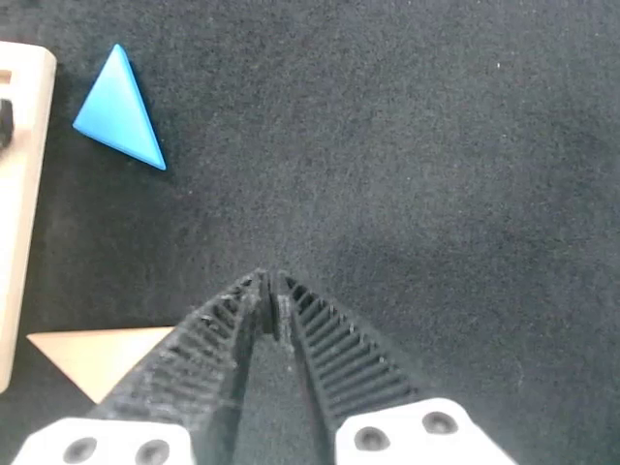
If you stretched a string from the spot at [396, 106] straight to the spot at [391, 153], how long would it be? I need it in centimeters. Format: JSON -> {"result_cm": 1.9}
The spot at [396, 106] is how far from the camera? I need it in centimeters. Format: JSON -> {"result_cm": 16.8}
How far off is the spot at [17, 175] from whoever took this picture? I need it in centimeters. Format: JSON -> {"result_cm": 15.3}
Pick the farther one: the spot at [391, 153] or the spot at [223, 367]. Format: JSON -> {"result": "spot at [391, 153]"}
